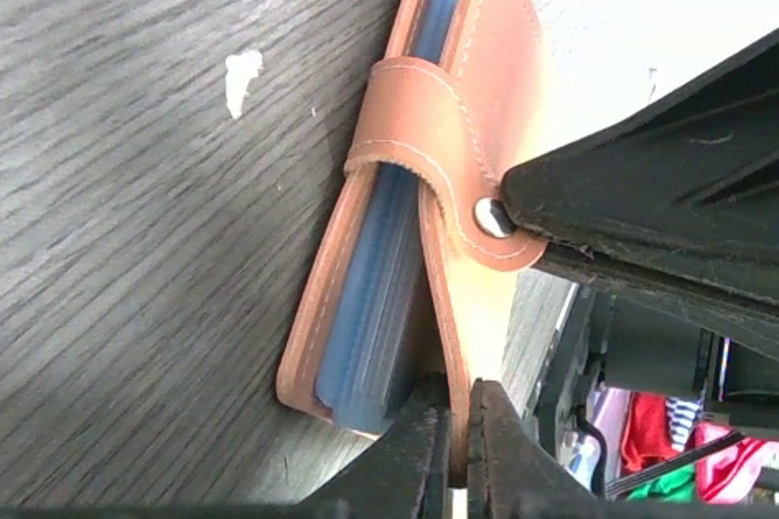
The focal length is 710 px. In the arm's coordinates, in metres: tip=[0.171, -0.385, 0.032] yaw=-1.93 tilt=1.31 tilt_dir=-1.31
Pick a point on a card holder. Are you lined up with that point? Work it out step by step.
Card holder: at (450, 122)
Spot straight below the gripper: (455, 389)
Error right in the image: about -0.008 m
Error up in the image: about 0.055 m
Image right, in the arm's axes = (cos(yaw), sin(yaw)) = (cos(-1.93), sin(-1.93)) = (-0.352, -0.936)
Image up, in the arm's axes = (-sin(yaw), cos(yaw)) = (0.936, -0.352)
Move = error right * image right + error up * image up = -0.008 * (-0.352, -0.936) + 0.055 * (0.936, -0.352) = (0.054, -0.012) m
New position = tip + move = (0.171, -0.385) + (0.054, -0.012) = (0.225, -0.397) m
Length of the move = sqrt(0.054^2 + (-0.012)^2) = 0.055 m
Lined up (within 0.02 m)? 0.055 >= 0.02, so no
